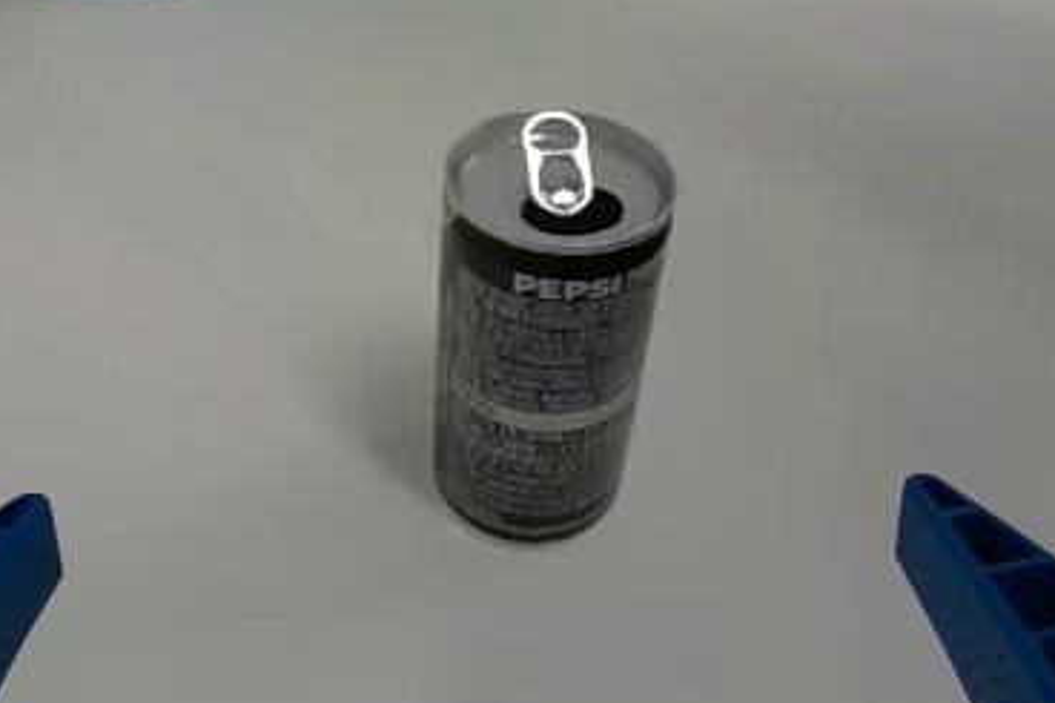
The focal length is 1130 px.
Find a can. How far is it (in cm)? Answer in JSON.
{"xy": [551, 262], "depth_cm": 23.7}
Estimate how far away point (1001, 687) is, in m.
0.12
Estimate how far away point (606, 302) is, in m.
0.25
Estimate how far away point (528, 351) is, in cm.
25.3
